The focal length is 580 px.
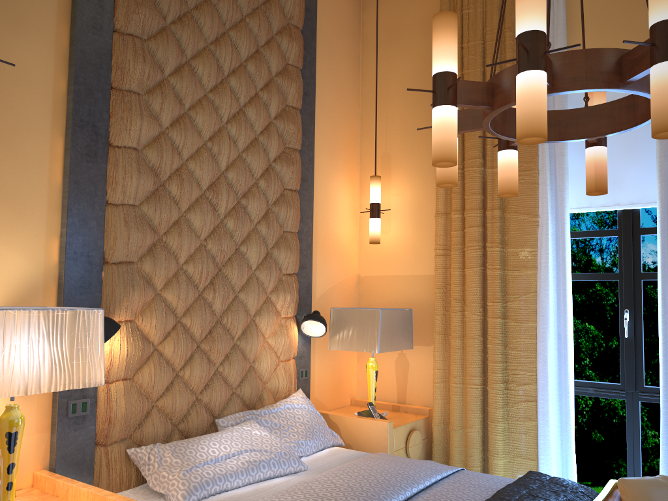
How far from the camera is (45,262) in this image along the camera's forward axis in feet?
8.68

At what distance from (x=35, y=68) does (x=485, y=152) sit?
9.35 feet

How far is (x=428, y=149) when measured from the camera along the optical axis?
4530 mm

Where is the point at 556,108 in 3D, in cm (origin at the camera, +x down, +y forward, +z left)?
(-103, 388, -150)

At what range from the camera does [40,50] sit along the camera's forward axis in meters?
2.65

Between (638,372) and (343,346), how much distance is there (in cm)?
196

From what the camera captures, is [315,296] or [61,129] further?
[315,296]

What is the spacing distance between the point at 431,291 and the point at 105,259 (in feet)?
8.10

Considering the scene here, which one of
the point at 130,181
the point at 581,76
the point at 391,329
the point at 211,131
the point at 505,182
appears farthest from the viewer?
the point at 391,329

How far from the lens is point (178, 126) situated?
3.19 meters

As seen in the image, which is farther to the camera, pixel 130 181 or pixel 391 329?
pixel 391 329

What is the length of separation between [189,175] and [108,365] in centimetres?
112

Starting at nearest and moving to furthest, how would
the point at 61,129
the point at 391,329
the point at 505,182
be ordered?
the point at 505,182
the point at 61,129
the point at 391,329

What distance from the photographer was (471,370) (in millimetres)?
3979

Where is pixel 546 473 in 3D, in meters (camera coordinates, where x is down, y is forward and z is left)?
(1.35, 3.71, -1.37)

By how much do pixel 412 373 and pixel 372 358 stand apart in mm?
497

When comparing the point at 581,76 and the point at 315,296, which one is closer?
the point at 581,76

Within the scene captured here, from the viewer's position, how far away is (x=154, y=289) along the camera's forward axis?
10.0ft

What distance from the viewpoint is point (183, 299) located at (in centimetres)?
317

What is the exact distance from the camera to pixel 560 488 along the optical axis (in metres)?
2.77

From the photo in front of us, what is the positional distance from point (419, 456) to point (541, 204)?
1.96 m

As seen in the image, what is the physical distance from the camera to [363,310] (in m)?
3.97

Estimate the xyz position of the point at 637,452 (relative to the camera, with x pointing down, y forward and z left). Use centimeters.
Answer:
(125, 380, -199)
